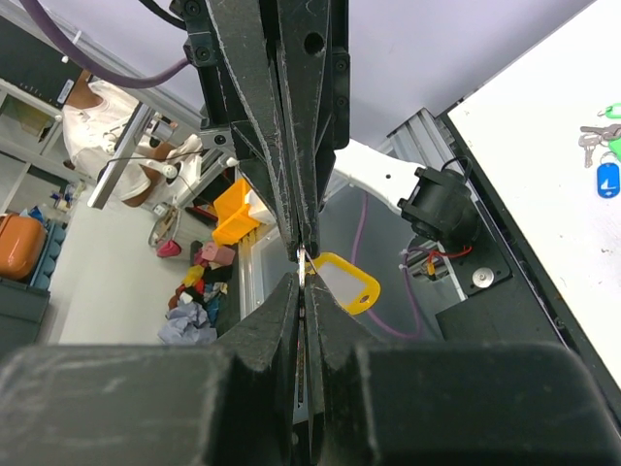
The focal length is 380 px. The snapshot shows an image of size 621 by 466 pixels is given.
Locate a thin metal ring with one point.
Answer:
[302,258]

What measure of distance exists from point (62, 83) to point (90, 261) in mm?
1921

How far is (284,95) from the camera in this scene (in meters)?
0.151

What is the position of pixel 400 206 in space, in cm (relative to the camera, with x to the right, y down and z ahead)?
(11.9, -3.3, 49.6)

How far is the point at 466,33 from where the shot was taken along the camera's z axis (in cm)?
64.5

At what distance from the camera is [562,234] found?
1.604 ft

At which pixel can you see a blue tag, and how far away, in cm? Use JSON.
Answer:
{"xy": [608, 180], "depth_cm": 47.5}

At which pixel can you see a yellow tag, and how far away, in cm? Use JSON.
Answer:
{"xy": [345, 282], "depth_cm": 16.9}

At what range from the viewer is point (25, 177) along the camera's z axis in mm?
2691

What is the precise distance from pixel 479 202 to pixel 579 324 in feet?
0.736

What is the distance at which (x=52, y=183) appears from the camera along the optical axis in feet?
9.198

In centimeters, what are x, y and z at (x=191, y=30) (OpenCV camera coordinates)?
(-5.0, -8.7, 16.4)

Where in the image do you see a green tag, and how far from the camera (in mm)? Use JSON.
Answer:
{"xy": [611, 111], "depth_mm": 504}

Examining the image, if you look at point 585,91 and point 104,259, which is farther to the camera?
point 104,259

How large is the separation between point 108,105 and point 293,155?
4.117 ft

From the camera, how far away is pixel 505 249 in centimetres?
53.3

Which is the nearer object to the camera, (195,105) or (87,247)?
(195,105)

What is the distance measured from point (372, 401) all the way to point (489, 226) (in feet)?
1.930

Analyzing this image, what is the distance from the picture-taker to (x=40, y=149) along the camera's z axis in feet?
8.519

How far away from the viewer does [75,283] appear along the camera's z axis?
7.205ft

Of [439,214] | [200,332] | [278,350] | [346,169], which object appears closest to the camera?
[278,350]
